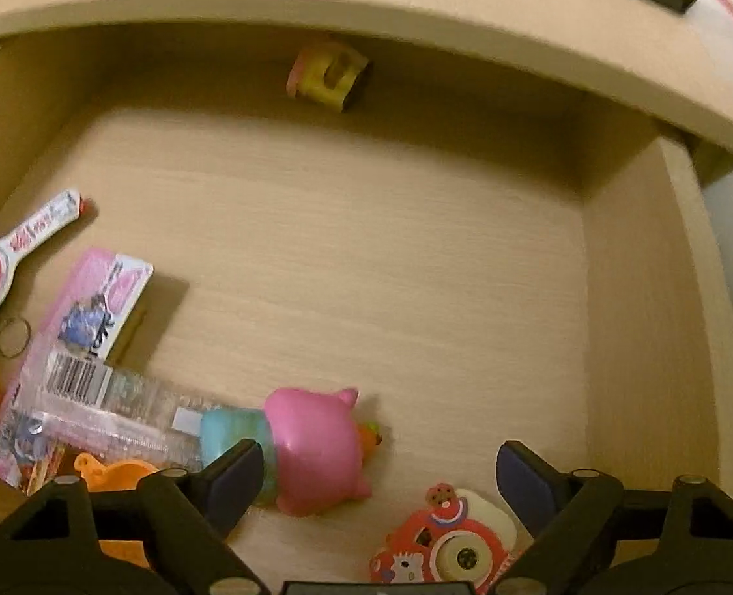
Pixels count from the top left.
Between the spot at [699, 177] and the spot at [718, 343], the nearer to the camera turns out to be the spot at [718, 343].
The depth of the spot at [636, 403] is 6.6 in.
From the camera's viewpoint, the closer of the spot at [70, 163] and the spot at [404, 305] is the spot at [404, 305].
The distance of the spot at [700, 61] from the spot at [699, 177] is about 2.5 in.
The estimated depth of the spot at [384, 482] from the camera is 7.3 in.
